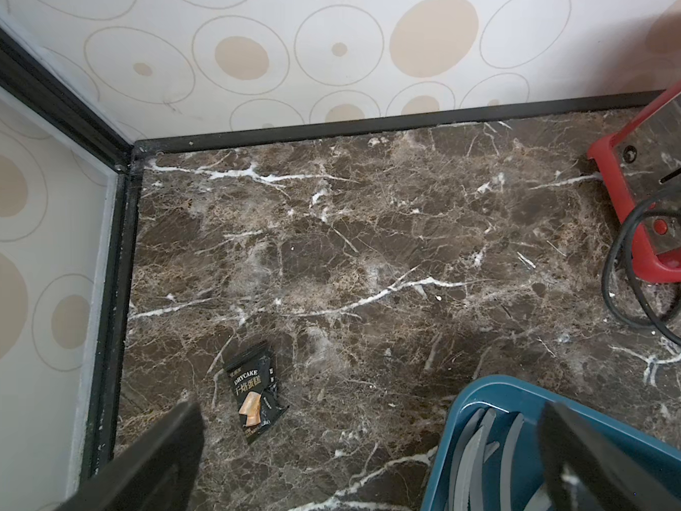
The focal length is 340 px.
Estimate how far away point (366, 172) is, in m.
0.45
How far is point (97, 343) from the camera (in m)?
0.42
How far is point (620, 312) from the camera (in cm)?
39.8
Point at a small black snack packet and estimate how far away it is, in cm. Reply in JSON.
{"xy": [248, 370], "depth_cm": 35.2}
